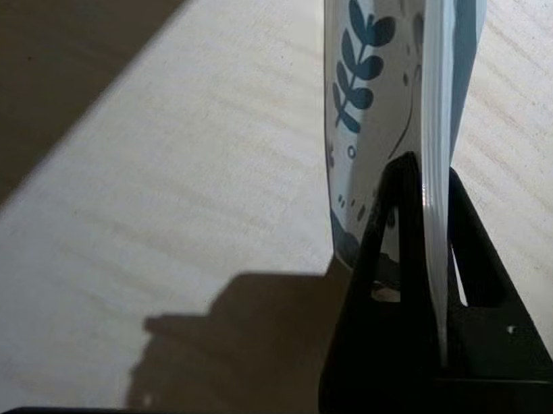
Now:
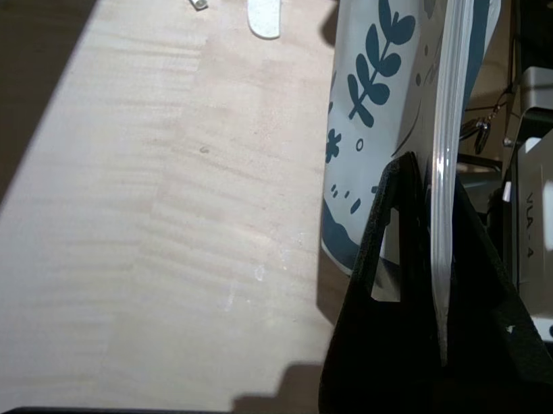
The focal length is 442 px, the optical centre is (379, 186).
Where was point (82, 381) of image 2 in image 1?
[253, 226]
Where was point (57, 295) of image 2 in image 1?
[253, 102]
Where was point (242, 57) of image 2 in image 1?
out of view
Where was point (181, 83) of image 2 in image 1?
out of view
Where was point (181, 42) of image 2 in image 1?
out of view
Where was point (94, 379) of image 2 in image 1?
[267, 231]
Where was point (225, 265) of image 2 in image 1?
[468, 156]
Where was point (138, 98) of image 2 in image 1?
out of view
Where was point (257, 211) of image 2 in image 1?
[524, 104]
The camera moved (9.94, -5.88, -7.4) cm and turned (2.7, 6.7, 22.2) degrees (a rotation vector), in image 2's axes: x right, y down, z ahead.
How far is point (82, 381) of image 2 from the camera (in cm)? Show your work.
Same point in image 1: (253, 226)
Lens distortion: small
With the camera's turn undone = (253, 226) rotated by (-2.7, -6.7, -22.2) degrees = (225, 306)
Disparity in x = 225 - 82 = 143 px
Pixels from centre = 225 - 379 = -154 px
Depth = (focal length * move right - pixels from centre * move ahead) / disparity = (442 * 9.94 - (-154) * (-7.4)) / 143 = (4393.48 - 1139.6) / 143 = 3253.88 / 143 = 22.8 cm
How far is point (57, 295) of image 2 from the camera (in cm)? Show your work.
Same point in image 1: (253, 102)
Lens distortion: small
With the camera's turn undone = (253, 102) rotated by (-2.7, -6.7, -22.2) degrees = (177, 186)
Disparity in x = 177 - 57 = 120 px
Pixels from centre = 177 - 379 = -202 px
Depth = (focal length * move right - pixels from centre * move ahead) / disparity = (442 * 9.94 - (-202) * (-7.4)) / 120 = (4393.48 - 1494.8) / 120 = 2898.68 / 120 = 24.2 cm
